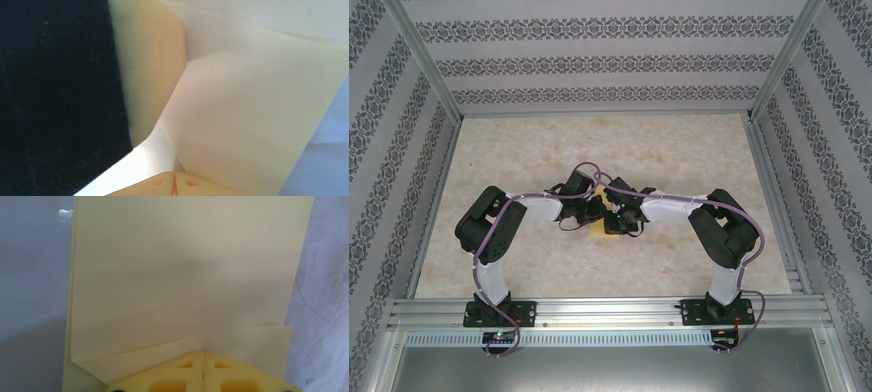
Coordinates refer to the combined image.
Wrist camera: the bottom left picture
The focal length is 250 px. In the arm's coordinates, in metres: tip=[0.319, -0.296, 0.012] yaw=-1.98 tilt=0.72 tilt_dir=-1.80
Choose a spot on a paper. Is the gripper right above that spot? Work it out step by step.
Paper: at (192, 230)
Going straight down, the gripper lands at: (203, 363)
Offset right in the picture ≈ -0.003 m
Offset up in the picture ≈ 0.050 m
Picture right, in the arm's axes = (cos(yaw), sin(yaw)) = (cos(-1.98), sin(-1.98)) = (-0.398, -0.917)
Picture up, in the arm's axes = (-sin(yaw), cos(yaw)) = (0.917, -0.398)
Move = offset right × picture right + offset up × picture up = -0.003 × (-0.398, -0.917) + 0.050 × (0.917, -0.398) = (0.047, -0.017) m
Goal = tip + move = (0.319, -0.296) + (0.047, -0.017) = (0.366, -0.313) m
Distance to move = √(0.047² + (-0.017)²) = 0.050 m
Lined up (within 0.02 m)? 0.050 ≥ 0.02, so no
